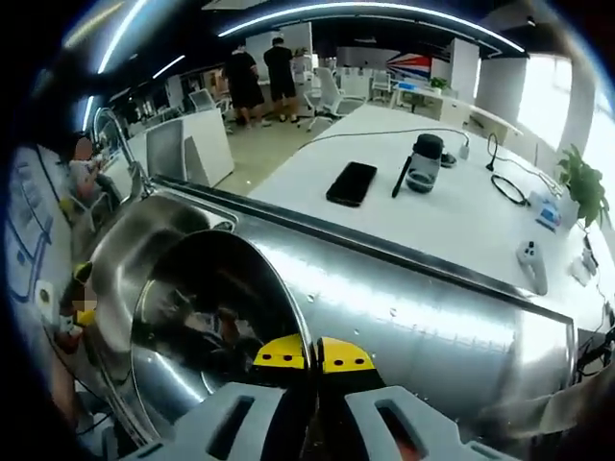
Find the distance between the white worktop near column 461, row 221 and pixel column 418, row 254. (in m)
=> That's roughly 0.214 m.
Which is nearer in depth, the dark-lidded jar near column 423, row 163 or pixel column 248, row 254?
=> Pixel column 248, row 254 is nearer the lens.
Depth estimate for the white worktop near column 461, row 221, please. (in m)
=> About 0.357 m.
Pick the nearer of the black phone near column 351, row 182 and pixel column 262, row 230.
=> Pixel column 262, row 230 is the nearer one.
